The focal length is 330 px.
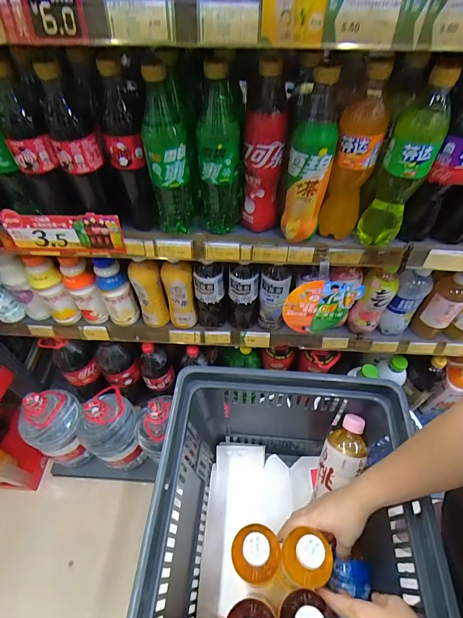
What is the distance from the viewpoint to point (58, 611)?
865 millimetres

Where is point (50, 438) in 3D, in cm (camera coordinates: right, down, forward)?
(-48.3, 34.4, 87.8)

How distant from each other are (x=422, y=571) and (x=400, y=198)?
18.64 inches

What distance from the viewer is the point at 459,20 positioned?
0.317 m

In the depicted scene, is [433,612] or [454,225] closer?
[433,612]

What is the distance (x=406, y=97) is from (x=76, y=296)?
691 millimetres

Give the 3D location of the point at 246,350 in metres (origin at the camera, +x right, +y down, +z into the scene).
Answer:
(0.039, 0.103, 0.824)

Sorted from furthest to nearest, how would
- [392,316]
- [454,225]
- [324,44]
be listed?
[392,316]
[454,225]
[324,44]

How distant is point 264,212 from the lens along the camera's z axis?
55.1 cm

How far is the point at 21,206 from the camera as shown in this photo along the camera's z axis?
0.555 metres

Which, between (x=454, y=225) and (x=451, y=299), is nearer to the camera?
(x=454, y=225)

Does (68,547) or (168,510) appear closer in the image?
(168,510)

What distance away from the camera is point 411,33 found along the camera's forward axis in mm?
340

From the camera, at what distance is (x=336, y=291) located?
21.29 inches

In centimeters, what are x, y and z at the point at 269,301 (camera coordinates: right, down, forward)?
(8.2, -1.5, 70.5)

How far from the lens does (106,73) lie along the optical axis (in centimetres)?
39.6

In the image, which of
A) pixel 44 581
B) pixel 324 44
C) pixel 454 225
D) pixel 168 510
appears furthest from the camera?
pixel 44 581

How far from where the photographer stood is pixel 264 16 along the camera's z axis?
34.4 centimetres

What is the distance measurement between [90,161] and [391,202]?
45.1 centimetres

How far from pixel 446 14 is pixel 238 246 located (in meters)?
0.358

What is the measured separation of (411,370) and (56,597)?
1.123 m

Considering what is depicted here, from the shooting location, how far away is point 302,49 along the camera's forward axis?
34.2cm

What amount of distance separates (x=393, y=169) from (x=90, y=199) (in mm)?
448
